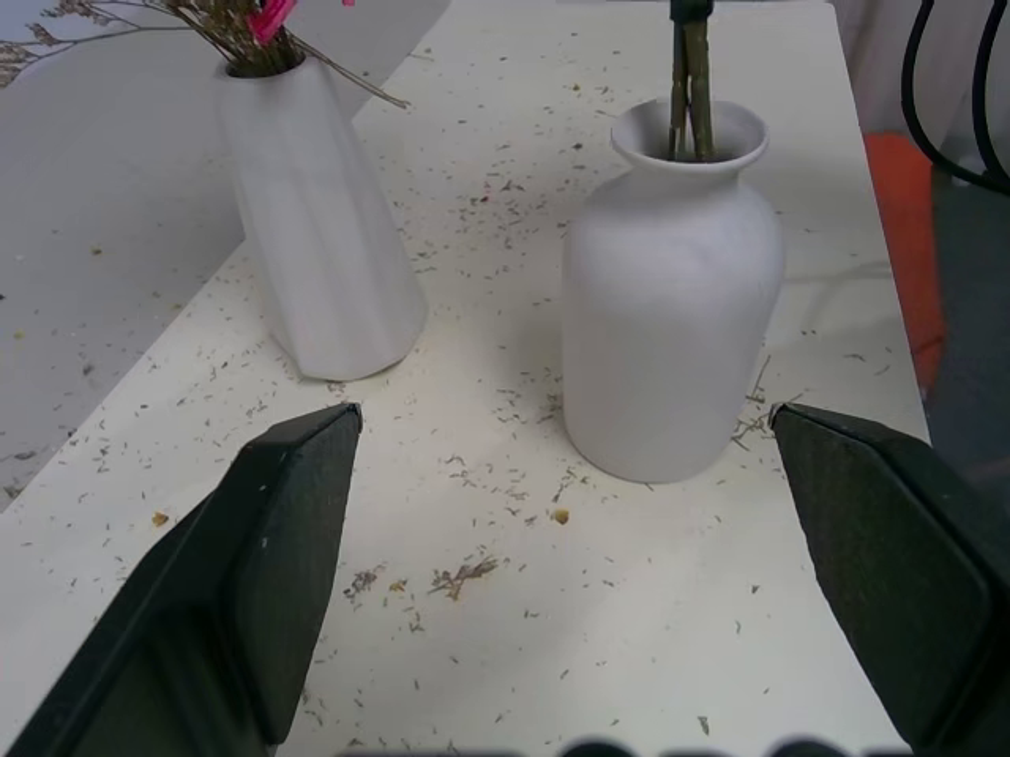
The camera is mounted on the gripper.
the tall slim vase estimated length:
13 centimetres
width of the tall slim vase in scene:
6 centimetres
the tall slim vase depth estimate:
24 centimetres
